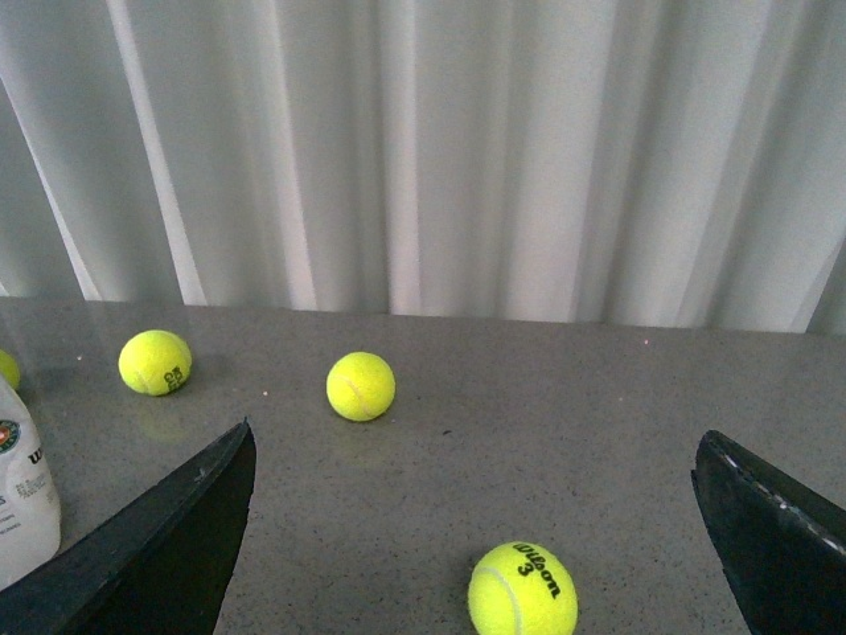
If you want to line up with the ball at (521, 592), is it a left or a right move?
right
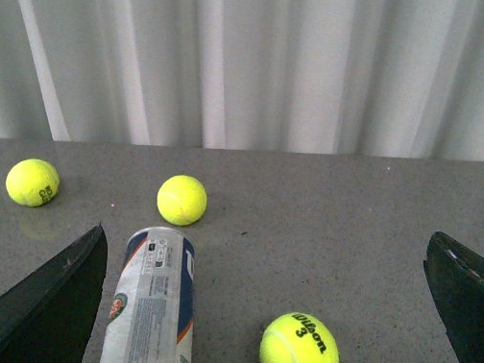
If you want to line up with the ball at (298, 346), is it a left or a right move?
right
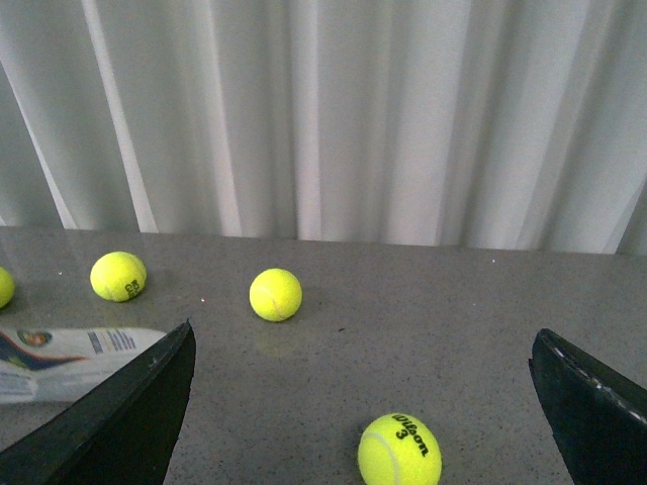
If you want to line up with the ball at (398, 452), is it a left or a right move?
right
